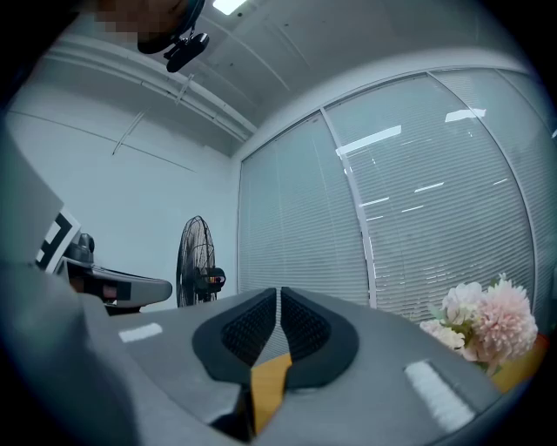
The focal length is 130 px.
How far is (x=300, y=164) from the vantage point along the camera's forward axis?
3.424ft

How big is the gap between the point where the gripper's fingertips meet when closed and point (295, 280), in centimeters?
83.2

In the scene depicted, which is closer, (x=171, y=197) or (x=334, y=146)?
(x=334, y=146)

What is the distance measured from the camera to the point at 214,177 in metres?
1.589

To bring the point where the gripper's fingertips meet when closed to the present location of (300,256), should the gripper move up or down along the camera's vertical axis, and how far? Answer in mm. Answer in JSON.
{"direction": "down", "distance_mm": 181}

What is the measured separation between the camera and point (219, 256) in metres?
1.341

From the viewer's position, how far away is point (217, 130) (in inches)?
71.98

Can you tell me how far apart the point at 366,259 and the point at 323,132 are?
1021mm

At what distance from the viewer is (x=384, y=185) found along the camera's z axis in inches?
24.66

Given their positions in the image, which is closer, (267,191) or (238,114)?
(267,191)

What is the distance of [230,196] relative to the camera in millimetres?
1597

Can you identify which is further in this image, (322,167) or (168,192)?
(168,192)

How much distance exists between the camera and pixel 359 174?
2.398 feet

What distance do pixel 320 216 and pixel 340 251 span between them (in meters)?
0.258

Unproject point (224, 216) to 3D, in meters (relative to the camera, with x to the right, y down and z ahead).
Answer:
(-0.676, -0.069, 1.536)

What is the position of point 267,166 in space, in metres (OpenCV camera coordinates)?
(-0.123, -0.574, 1.303)

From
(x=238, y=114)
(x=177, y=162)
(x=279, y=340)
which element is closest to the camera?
(x=279, y=340)

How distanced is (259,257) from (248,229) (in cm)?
31.6

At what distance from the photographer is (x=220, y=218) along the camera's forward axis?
1.496 metres

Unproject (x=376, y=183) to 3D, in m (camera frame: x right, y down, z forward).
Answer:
(0.570, -0.228, 0.656)

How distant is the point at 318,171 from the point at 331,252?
0.588 meters

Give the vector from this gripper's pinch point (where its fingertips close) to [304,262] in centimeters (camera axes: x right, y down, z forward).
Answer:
(17.1, 21.6, 74.0)

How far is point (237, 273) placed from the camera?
4.098ft

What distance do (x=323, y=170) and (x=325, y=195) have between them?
0.669 feet

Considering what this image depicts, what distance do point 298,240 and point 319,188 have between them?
397mm

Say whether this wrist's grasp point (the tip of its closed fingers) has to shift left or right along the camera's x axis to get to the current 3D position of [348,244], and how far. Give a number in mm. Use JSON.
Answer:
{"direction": "right", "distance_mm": 403}

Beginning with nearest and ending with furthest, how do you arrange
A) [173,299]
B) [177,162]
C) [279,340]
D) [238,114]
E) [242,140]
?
1. [279,340]
2. [173,299]
3. [177,162]
4. [238,114]
5. [242,140]
